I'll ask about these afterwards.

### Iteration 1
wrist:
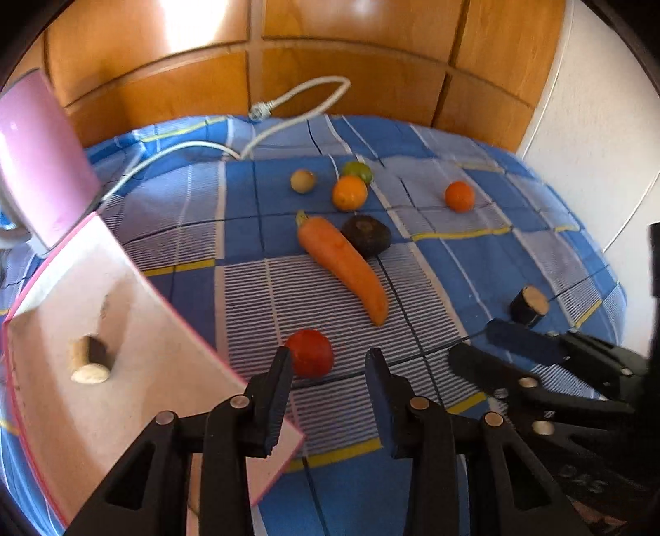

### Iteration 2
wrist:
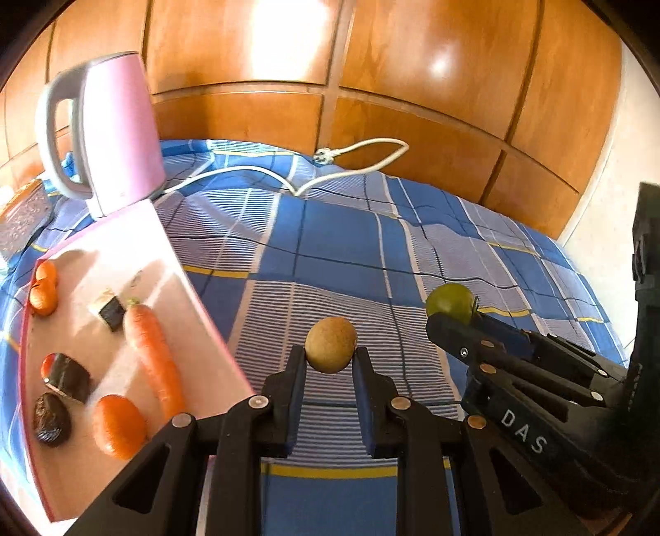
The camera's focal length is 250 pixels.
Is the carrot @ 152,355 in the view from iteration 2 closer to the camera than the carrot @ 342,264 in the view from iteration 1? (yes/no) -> Yes
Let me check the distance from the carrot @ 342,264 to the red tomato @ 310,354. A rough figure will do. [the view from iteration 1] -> 7 cm
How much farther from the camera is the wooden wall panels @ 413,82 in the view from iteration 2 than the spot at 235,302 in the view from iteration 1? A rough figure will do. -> 15 cm
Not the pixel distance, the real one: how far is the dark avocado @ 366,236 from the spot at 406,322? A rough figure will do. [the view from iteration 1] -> 8 cm
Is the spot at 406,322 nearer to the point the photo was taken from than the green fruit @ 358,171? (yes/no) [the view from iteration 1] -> Yes
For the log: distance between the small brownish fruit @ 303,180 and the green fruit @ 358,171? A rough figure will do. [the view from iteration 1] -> 6 cm
